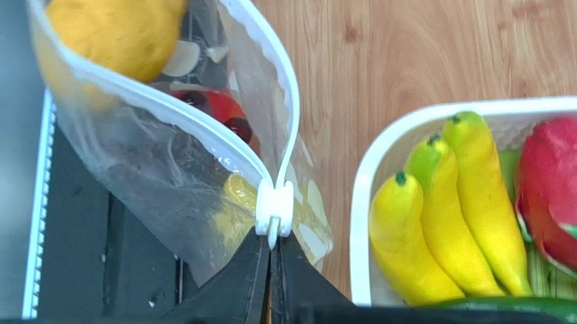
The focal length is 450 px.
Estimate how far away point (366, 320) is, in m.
0.034
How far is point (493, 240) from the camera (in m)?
0.331
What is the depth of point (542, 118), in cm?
32.0
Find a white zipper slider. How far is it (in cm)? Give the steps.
Location: (272, 197)
Edges: (255, 213), (292, 215)
Size in the image = √((292 − 255)² + (215 − 213)²) = 37 px
True size ≈ 1.1 cm
Distance = focal length × true size / size in the image = 450 × 1.1 / 37 = 13.4 cm
